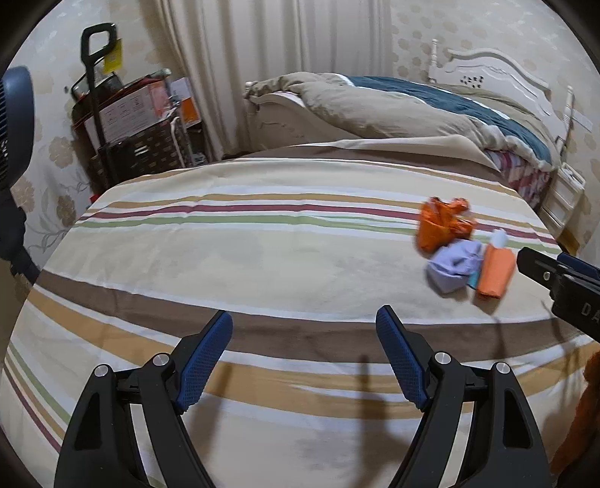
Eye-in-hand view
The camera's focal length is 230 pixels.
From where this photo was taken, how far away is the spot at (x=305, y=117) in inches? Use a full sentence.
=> Judging by eye, the spot at (x=305, y=117) is 26.2 inches from the camera.
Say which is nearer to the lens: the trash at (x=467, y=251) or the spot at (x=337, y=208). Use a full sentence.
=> The trash at (x=467, y=251) and the spot at (x=337, y=208) differ in depth, and the closer of them is the trash at (x=467, y=251).
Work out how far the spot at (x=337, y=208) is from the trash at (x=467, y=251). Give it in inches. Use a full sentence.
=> In the real scene, the spot at (x=337, y=208) and the trash at (x=467, y=251) are separated by 5.1 inches, point to point.
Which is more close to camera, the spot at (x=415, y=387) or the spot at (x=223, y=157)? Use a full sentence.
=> Of the spot at (x=415, y=387) and the spot at (x=223, y=157), the shallower in depth is the spot at (x=415, y=387).
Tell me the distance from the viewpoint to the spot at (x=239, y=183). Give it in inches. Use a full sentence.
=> The spot at (x=239, y=183) appears at a camera distance of 10.9 inches.
